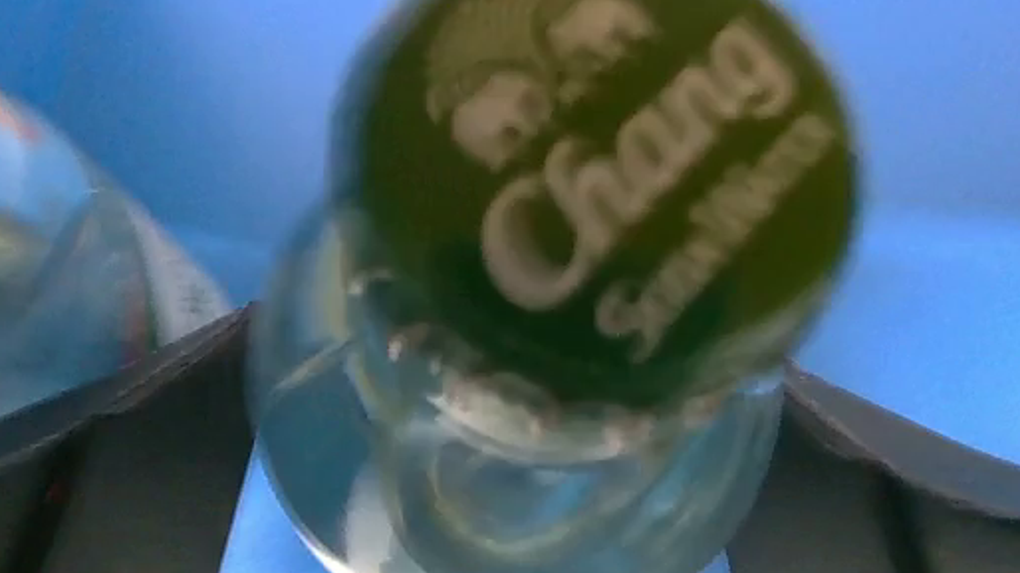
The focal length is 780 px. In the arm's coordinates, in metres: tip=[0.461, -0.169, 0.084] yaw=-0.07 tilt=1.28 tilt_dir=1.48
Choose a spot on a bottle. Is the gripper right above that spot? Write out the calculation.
Bottle: pixel (18, 260)
Spot straight below the gripper: (468, 385)
Error right in the image ≈ -0.063 m
Error up in the image ≈ -0.006 m (as if seen from straight overhead; perspective puts the point's pixel above the landing spot)
Image right, in the arm's axes = (cos(yaw), sin(yaw)) = (cos(-0.07), sin(-0.07)) = (0.998, -0.070)
Image up, in the arm's axes = (-sin(yaw), cos(yaw)) = (0.070, 0.998)
Move = error right · image right + error up · image up = -0.063 · (0.998, -0.070) + (-0.006) · (0.070, 0.998) = (-0.063, -0.002) m
Target = tip + move = (0.461, -0.169) + (-0.063, -0.002) = (0.398, -0.171) m
Length of the move = √((-0.063)² + (-0.002)²) = 0.063 m
Lined up (within 0.02 m)? 0.063 ≥ 0.02, so no
